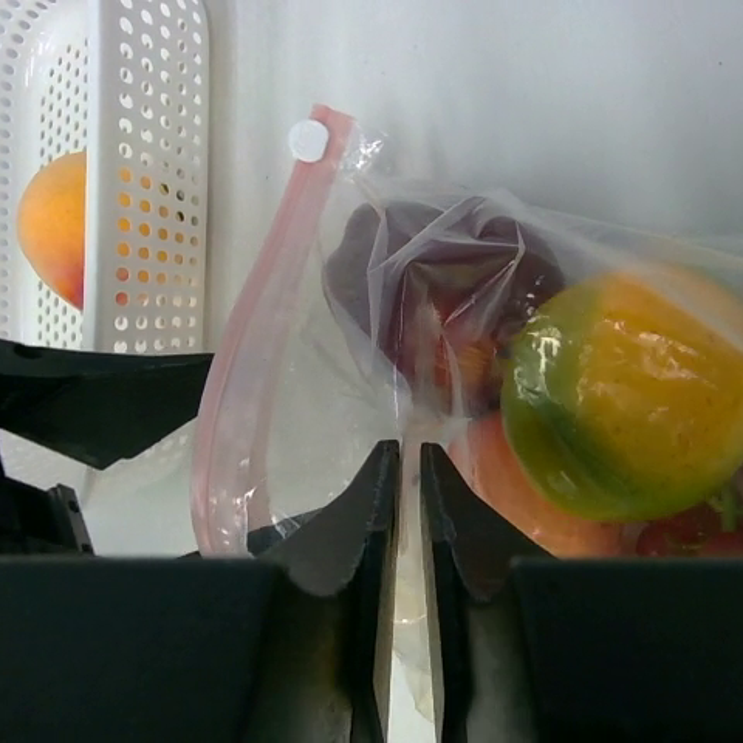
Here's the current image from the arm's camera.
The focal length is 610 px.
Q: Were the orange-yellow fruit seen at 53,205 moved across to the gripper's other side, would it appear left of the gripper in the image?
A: No
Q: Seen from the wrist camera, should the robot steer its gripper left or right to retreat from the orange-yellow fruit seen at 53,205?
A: Right
